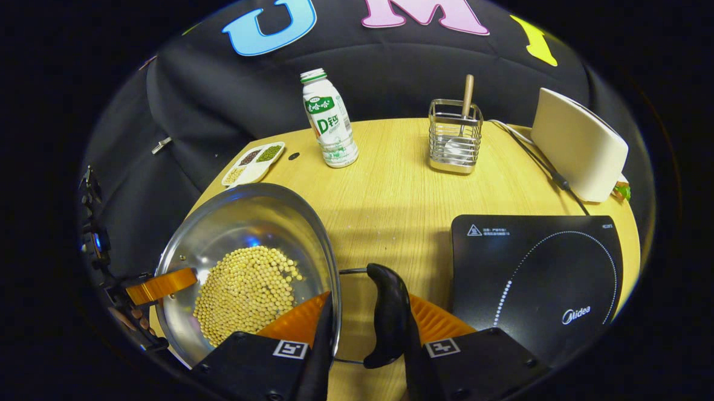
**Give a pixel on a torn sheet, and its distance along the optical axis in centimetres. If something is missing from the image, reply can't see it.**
can't see it

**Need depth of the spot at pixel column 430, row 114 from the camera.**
23 cm or so.

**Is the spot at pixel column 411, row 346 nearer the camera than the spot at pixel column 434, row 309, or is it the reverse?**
Going with the spot at pixel column 411, row 346.

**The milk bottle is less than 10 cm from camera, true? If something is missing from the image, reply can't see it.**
Nope

